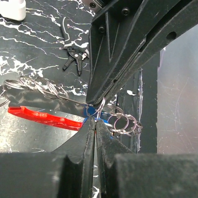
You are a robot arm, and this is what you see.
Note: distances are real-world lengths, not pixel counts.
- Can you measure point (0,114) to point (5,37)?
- Estimated: 17.9 cm.
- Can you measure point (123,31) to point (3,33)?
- Estimated: 35.7 cm.
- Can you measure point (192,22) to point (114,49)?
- Estimated: 6.0 cm.
